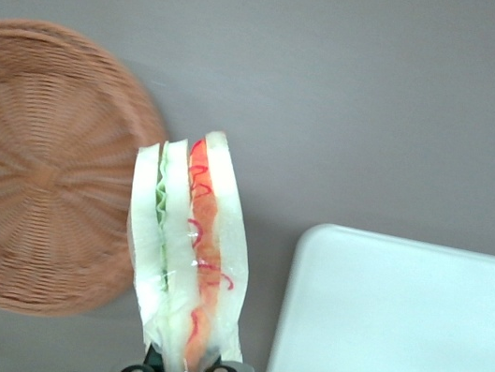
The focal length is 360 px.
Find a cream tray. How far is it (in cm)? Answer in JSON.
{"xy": [401, 326], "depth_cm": 41.5}
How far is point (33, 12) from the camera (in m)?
0.381
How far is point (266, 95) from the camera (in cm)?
38.1
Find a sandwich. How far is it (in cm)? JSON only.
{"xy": [186, 270], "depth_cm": 14.5}
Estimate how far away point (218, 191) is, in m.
0.160
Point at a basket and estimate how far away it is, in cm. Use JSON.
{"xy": [18, 167], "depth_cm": 40.2}
